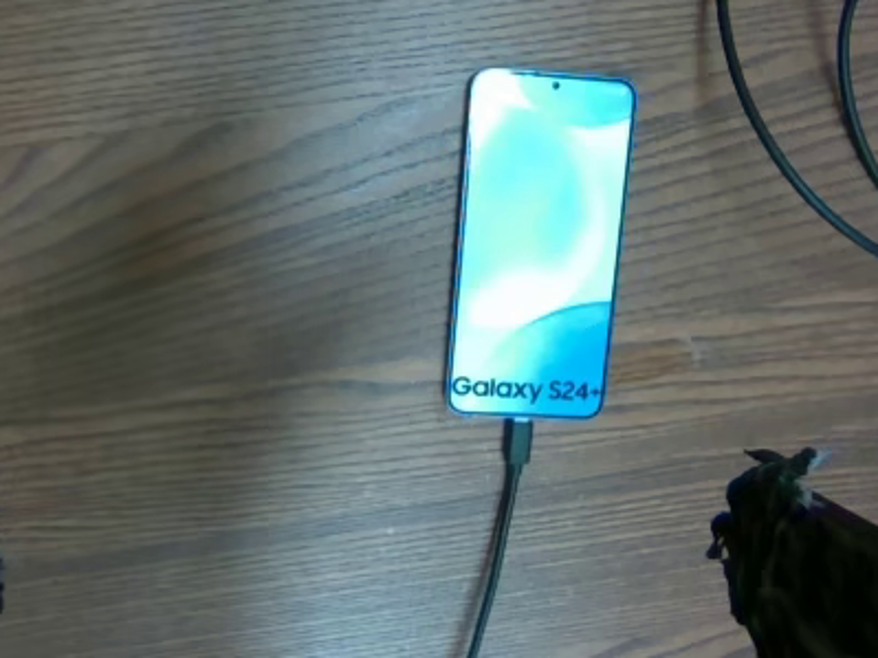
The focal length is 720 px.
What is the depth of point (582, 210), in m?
0.325
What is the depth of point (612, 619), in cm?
36.1
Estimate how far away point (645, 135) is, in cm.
33.1
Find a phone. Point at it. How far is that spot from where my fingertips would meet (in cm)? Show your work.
Where the fingertips would meet: at (333, 516), depth ≈ 9.5 cm
Phone: at (546, 166), depth ≈ 32.1 cm
Forward = object depth - fingertip depth = 32.1 - 9.5 = 22.6 cm
Right of the fingertips ≈ 9.4 cm
Down from the fingertips ≈ -7.7 cm
Straight-line distance = √(forward² + right² + down²) = √(22.6² + 9.4² + (-7.7)²) = 25.7 cm
